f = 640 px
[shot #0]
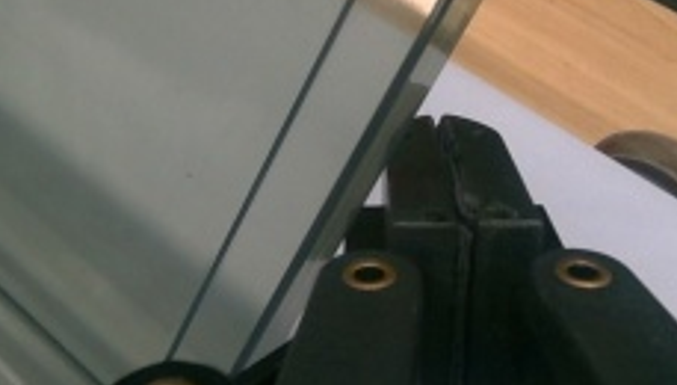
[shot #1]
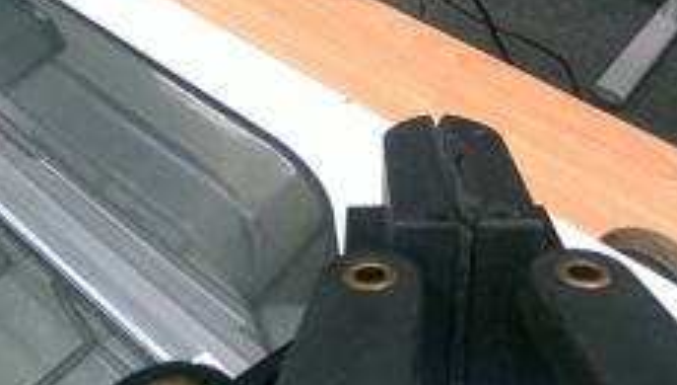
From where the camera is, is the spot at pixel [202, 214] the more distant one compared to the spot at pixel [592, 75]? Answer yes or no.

no

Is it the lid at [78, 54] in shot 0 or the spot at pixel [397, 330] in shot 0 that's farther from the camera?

lid at [78, 54] in shot 0

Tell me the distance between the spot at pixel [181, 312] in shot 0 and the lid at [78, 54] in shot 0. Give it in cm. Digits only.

8.6

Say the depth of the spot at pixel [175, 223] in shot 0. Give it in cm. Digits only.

16.3

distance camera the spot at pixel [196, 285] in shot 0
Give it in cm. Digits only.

15.5

